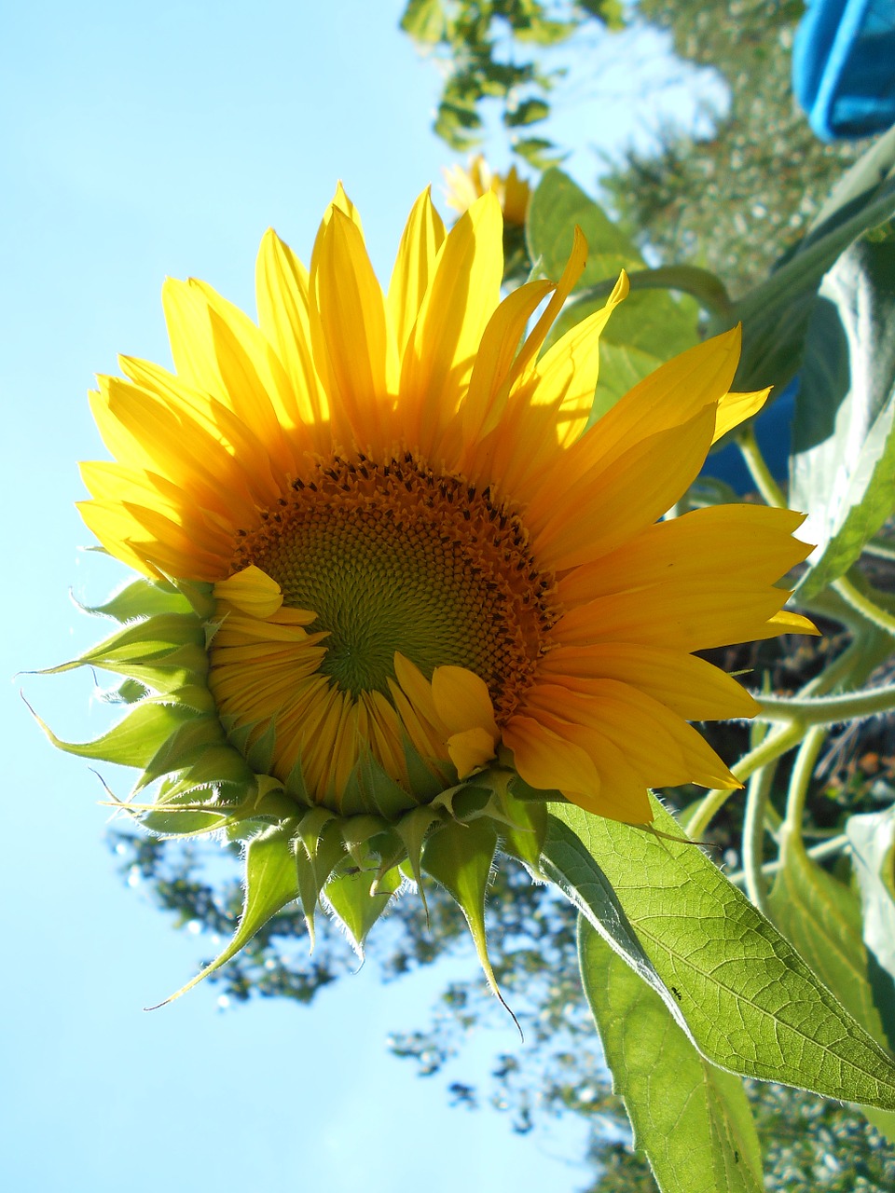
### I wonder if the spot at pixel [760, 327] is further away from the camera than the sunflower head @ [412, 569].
yes

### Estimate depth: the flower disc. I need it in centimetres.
Looks like 40.0 cm.

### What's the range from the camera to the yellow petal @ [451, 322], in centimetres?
It's roughly 38.1 cm from the lens.

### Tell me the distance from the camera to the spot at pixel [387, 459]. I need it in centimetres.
40.6 cm from the camera.

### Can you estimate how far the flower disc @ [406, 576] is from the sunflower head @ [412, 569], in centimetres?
About 0.4 cm.

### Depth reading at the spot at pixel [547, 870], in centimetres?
35.7 cm.

